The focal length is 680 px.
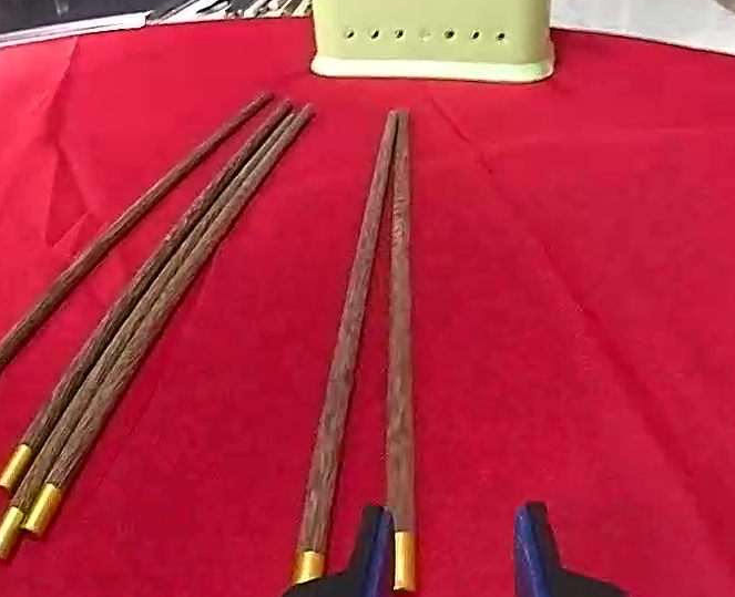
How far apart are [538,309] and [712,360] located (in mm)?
60

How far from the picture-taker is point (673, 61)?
38.7 centimetres

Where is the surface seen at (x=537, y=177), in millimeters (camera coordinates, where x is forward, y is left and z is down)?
(284, -72, -53)

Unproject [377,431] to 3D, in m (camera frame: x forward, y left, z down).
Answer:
(0.189, -0.003, 0.037)

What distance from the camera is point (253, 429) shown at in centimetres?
19.4

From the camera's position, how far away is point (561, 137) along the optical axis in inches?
12.30

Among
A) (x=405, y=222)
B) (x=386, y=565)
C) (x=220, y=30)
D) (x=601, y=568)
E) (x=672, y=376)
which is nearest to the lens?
(x=386, y=565)

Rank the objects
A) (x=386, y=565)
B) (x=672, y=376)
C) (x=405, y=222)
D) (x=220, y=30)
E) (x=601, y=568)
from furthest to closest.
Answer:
(x=220, y=30), (x=405, y=222), (x=672, y=376), (x=601, y=568), (x=386, y=565)

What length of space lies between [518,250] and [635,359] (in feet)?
0.21

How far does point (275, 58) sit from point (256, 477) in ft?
1.04

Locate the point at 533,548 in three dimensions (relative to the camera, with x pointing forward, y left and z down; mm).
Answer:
(103, -26, 40)

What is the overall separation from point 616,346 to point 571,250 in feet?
0.17

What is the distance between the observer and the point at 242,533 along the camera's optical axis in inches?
6.61

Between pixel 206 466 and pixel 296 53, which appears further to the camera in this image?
pixel 296 53

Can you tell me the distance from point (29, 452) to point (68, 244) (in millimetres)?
119

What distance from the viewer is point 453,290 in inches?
9.12

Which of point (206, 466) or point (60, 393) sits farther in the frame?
point (60, 393)

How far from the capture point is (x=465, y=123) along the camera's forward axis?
12.89 inches

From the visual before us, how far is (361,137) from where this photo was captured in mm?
323

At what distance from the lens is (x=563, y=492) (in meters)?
0.17

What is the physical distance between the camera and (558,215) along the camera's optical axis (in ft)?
0.86

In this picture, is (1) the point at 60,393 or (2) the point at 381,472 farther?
(1) the point at 60,393
